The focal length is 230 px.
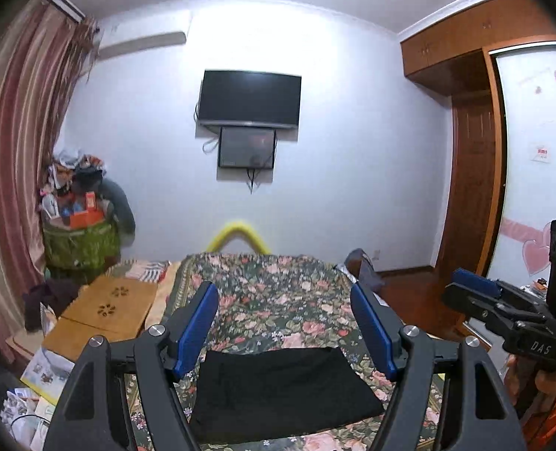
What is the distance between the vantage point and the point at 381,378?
0.39 m

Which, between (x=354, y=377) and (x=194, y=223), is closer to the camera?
(x=354, y=377)

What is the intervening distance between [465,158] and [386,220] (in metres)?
1.13

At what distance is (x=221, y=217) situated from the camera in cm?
167.8

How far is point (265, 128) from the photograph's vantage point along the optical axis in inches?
59.60

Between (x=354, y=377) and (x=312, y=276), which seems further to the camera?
(x=312, y=276)

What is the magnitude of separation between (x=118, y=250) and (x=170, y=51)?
1651 mm

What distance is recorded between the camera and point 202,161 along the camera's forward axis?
1559 millimetres

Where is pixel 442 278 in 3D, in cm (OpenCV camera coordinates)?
(180.7, 58.5, 199.2)

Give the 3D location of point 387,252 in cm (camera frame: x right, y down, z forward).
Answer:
(107.3, 26.0, 204.7)

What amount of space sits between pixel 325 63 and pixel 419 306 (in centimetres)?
218.1

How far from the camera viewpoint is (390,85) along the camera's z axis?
163.2 centimetres

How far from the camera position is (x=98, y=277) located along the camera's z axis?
76.9 centimetres

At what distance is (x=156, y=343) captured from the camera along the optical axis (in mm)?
64

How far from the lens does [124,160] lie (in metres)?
1.43

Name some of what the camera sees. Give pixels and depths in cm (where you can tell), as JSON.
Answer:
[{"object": "wooden board", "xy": [109, 313], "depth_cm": 58.6}, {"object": "black garment", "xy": [283, 387], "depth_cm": 32.9}, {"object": "flowered bedspread", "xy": [283, 302]}, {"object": "television", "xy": [248, 98], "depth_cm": 142.2}]

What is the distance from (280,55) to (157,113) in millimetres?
1049

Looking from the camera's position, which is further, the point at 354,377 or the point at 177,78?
the point at 177,78
